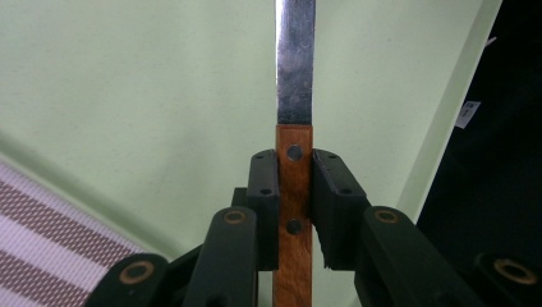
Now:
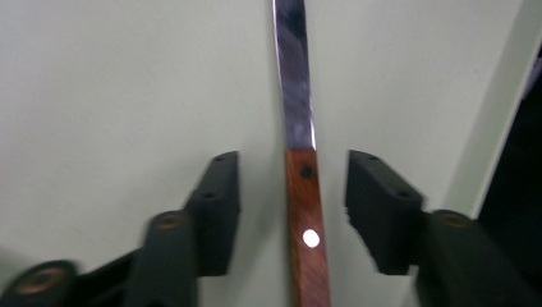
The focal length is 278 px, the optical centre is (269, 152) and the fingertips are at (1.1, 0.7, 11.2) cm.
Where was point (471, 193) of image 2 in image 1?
[420, 187]
